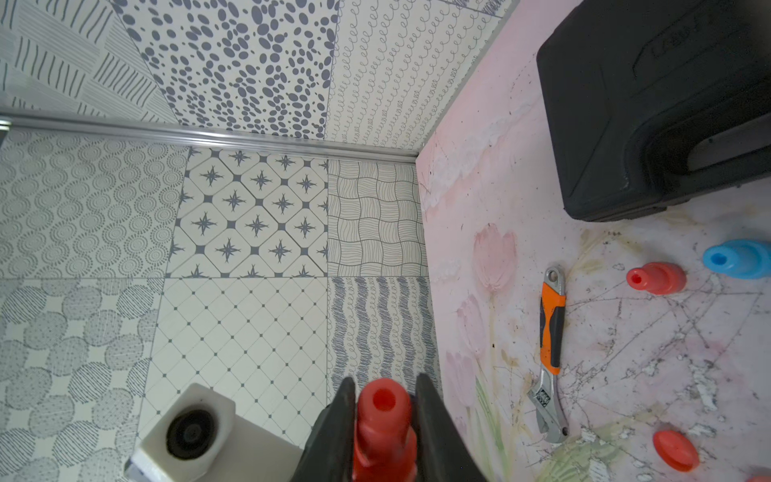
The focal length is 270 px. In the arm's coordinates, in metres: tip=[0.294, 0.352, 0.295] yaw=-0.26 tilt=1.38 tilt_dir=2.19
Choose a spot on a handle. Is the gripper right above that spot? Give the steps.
Handle: at (383, 402)
Spot straight below the gripper: right of the image
Gap right in the image: about 0.009 m (measured parallel to the ground, though from here the point appears left of the landing spot)
Gap up in the image: about -0.001 m
Image right, in the arm's axes = (cos(yaw), sin(yaw)) = (cos(-0.26), sin(-0.26)) = (0.966, -0.257)
Image up, in the arm's axes = (-sin(yaw), cos(yaw)) = (0.257, 0.966)
Move = gap right * image right + gap up * image up = 0.009 * (0.966, -0.257) + (-0.001) * (0.257, 0.966) = (0.008, -0.003) m
New position = tip + move = (0.294, 0.352) + (0.008, -0.003) = (0.302, 0.349) m
Distance to move = sqrt(0.008^2 + (-0.003)^2) = 0.009 m
Lined up (within 0.02 m)? 0.009 < 0.02, so yes
